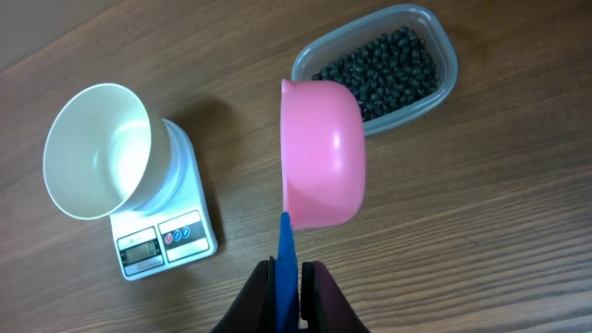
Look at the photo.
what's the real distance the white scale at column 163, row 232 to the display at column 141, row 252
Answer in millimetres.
Around 47mm.
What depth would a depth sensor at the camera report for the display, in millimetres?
About 415mm.
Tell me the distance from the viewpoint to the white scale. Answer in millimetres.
Estimated at 408mm.
